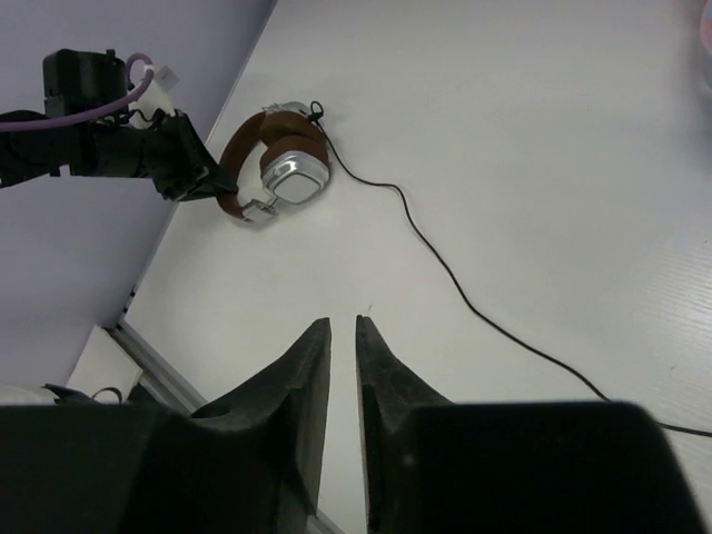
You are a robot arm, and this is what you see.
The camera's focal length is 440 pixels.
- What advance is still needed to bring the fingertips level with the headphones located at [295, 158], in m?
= 0.318
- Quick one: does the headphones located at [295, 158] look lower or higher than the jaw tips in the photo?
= higher
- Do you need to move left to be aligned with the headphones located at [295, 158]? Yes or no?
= yes
